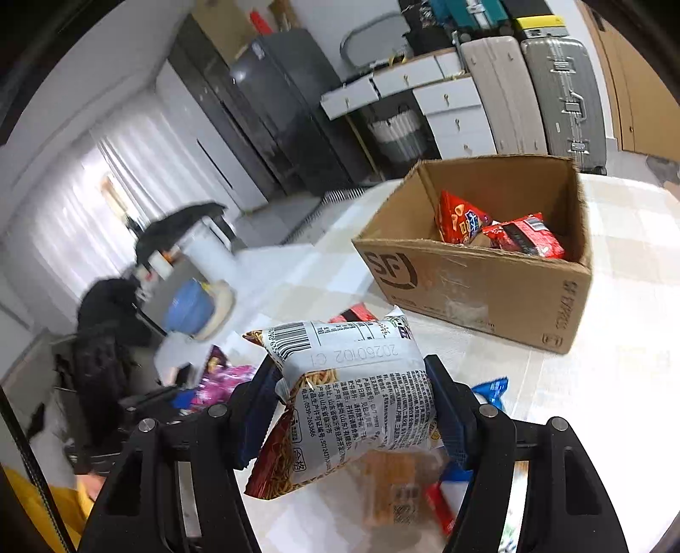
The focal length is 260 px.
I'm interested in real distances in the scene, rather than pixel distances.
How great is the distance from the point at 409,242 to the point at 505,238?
0.272 ft

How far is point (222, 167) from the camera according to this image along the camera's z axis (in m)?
2.435

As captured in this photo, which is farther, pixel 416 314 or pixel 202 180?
pixel 202 180

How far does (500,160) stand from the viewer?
0.219 m

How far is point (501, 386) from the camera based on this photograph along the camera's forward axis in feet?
0.531

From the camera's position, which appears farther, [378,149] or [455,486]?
[378,149]

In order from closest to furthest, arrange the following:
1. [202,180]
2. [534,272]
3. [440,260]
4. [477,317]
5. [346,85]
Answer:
1. [534,272]
2. [440,260]
3. [477,317]
4. [346,85]
5. [202,180]

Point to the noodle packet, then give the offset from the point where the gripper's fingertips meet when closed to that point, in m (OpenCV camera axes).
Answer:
[361, 396], offset (0.003, -0.001, -0.043)

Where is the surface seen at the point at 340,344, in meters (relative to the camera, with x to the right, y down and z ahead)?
(-0.004, 0.019, 0.098)

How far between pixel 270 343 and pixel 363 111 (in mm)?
1851

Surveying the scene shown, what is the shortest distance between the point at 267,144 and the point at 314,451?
233.8 centimetres

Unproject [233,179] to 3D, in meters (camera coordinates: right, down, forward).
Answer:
(-1.326, -1.301, 2.541)

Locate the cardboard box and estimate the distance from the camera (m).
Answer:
[480,281], 0.172 m

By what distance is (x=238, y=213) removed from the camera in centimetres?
299.2

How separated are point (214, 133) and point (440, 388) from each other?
2938 millimetres

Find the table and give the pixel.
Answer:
(595, 383)

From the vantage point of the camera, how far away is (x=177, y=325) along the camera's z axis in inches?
23.51

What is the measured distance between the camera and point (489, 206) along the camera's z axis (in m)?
0.272

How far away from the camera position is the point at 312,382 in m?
0.088

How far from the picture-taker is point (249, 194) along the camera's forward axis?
268.2cm
